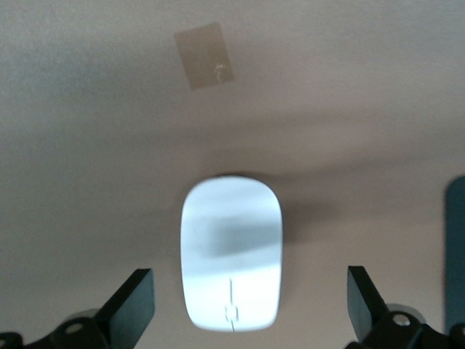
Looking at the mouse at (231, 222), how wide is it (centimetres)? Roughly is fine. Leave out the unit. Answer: 6
